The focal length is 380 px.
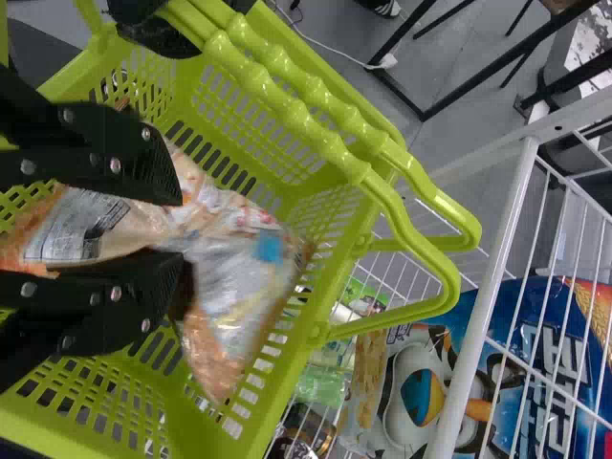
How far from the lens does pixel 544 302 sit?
1.139ft

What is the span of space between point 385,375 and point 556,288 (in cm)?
20.1

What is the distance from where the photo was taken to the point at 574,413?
1.013ft

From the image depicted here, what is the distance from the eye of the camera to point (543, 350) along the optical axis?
0.340m

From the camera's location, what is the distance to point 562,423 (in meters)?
0.312

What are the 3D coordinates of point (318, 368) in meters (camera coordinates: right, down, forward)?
(0.016, 0.267, 0.710)

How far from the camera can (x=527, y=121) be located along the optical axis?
6.366 ft

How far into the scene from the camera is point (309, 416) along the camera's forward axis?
667mm

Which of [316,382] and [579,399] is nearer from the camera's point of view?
[579,399]

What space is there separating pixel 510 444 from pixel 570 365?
3.40 inches

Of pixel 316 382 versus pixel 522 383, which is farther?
pixel 316 382

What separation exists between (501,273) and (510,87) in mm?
2099

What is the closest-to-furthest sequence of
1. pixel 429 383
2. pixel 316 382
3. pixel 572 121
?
pixel 572 121 < pixel 429 383 < pixel 316 382

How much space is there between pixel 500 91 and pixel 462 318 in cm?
190.1

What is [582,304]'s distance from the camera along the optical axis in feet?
1.132

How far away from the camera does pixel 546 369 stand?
33.4cm

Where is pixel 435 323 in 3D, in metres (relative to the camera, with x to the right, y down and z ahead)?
(0.145, 0.112, 0.435)

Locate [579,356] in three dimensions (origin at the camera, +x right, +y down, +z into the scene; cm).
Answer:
(23.6, 11.4, 32.8)

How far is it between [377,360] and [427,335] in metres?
0.070

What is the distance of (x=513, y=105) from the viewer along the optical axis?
1945 mm

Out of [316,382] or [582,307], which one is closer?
[582,307]

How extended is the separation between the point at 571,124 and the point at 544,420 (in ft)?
0.798

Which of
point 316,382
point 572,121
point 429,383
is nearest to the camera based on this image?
point 572,121
